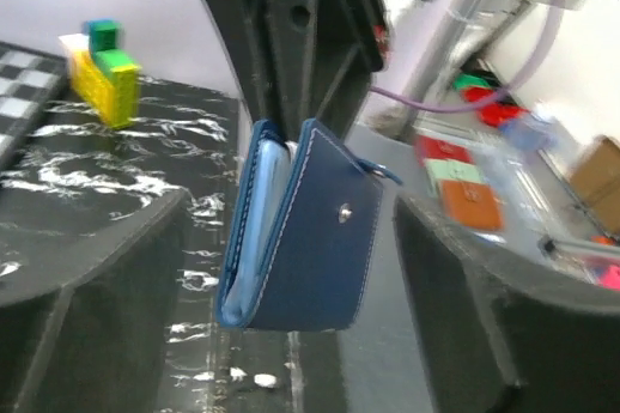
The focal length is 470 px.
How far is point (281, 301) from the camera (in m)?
0.165
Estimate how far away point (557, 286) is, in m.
0.074
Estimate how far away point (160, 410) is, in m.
0.407
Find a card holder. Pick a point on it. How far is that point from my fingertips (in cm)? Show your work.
Where the fingertips would meet: at (291, 201), depth ≈ 14.9 cm
Card holder: at (295, 272), depth ≈ 16.9 cm
Ahead = object depth - fingertip depth = 16.9 - 14.9 = 2.0 cm
Right of the fingertips ≈ 0.1 cm
Down from the fingertips ≈ 2.8 cm
Straight-line distance = √(ahead² + right² + down²) = √(2.0² + 0.1² + 2.8²) = 3.4 cm
